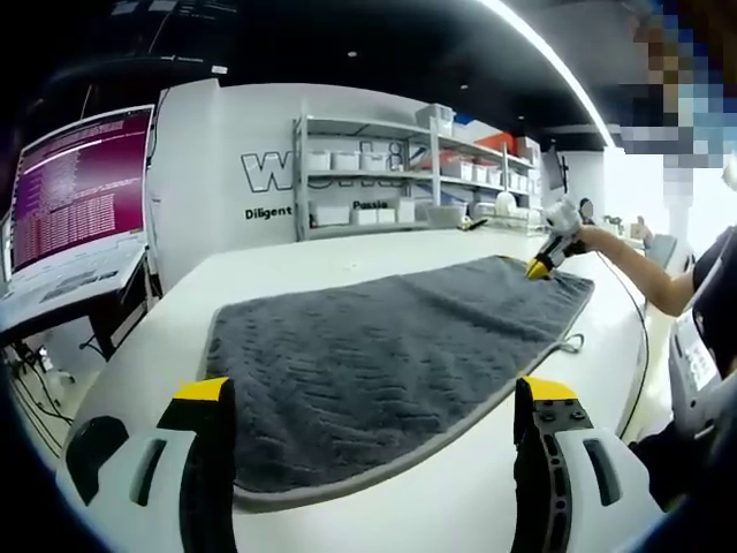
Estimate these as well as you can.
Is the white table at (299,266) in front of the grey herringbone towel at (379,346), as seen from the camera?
no
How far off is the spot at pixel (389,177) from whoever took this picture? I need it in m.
2.939 m, roughly.
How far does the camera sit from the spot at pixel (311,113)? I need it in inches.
The spot at pixel (311,113) sits about 94.1 in away.
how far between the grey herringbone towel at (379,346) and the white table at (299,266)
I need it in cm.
Approximately 43.2 cm.
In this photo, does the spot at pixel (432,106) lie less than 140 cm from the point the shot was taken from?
no
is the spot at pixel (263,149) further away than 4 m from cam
no
